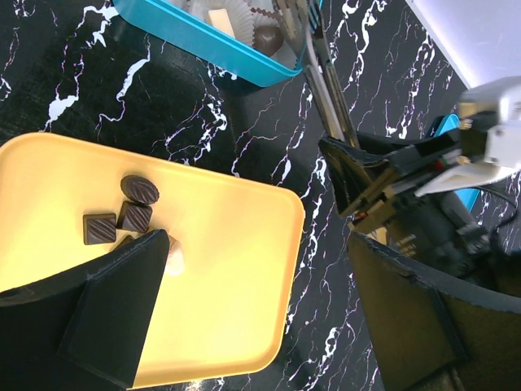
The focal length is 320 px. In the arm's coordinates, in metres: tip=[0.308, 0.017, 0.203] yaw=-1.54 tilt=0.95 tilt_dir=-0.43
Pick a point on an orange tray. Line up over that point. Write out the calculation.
Orange tray: at (220, 314)
Where the gripper would land: (155, 208)
Gap right in the image ≈ 0.070 m
Gap up in the image ≈ -0.122 m
Image right, in the arm's axes = (cos(yaw), sin(yaw)) = (cos(-1.54), sin(-1.54)) = (0.031, -1.000)
Image up, in the arm's axes = (-sin(yaw), cos(yaw)) = (1.000, 0.031)
Move = gap right * image right + gap up * image up = 0.070 * (0.031, -1.000) + (-0.122) * (1.000, 0.031) = (-0.120, -0.074) m
Goal = tip + move = (0.308, 0.017) + (-0.120, -0.074) = (0.188, -0.057) m
Length of the move = sqrt((-0.120)^2 + (-0.074)^2) = 0.141 m
Lined up to begin with (within 0.02 m)? 0.141 >= 0.02, so no
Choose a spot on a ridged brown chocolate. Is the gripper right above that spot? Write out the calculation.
Ridged brown chocolate: at (140, 191)
Where the gripper would land: (155, 208)
Gap right in the image ≈ -0.017 m
Gap up in the image ≈ 0.018 m
Image right, in the arm's axes = (cos(yaw), sin(yaw)) = (cos(-1.54), sin(-1.54)) = (0.031, -1.000)
Image up, in the arm's axes = (-sin(yaw), cos(yaw)) = (1.000, 0.031)
Move = gap right * image right + gap up * image up = -0.017 * (0.031, -1.000) + 0.018 * (1.000, 0.031) = (0.017, 0.018) m
Goal = tip + move = (0.308, 0.017) + (0.017, 0.018) = (0.325, 0.035) m
Length of the move = sqrt(0.017^2 + 0.018^2) = 0.025 m
Lined up (within 0.02 m)? 0.025 >= 0.02, so no
